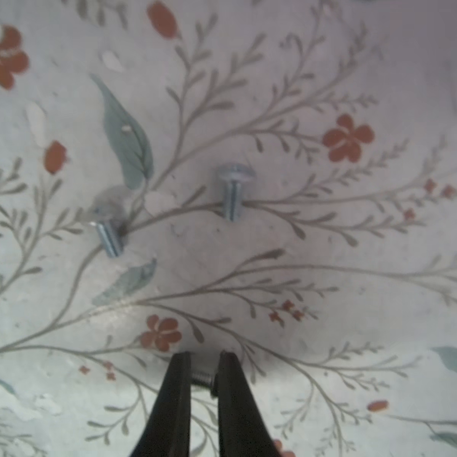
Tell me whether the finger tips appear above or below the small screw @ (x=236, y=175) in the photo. below
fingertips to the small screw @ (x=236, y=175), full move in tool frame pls right by 1.0 cm / up by 6.4 cm / forward by 1.7 cm
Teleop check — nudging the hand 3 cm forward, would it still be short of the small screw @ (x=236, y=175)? no
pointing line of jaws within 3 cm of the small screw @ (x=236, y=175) no
